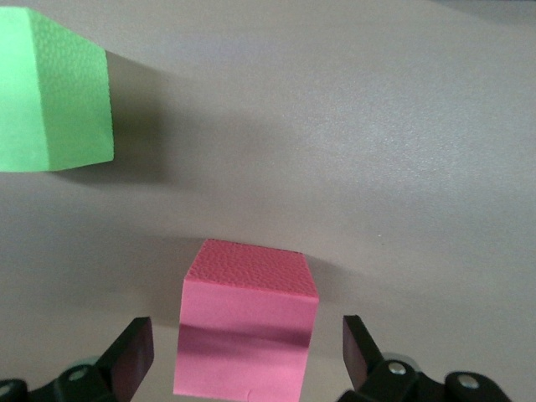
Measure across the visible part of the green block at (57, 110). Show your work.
Physical span ≈ 6.0 cm
Endpoints: (57, 23), (57, 170)
Span in pixels = 170 - 23 = 147 px
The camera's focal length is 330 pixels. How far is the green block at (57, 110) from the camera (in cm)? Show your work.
Depth = focal length * physical span / span in pixels = 330 * 6.0 / 147 = 13.5 cm
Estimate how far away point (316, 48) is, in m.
0.176
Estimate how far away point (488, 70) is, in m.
0.179
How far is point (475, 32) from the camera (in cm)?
17.5
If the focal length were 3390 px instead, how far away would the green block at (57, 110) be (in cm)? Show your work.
Depth = focal length * physical span / span in pixels = 3390 * 6.0 / 147 = 138.4 cm
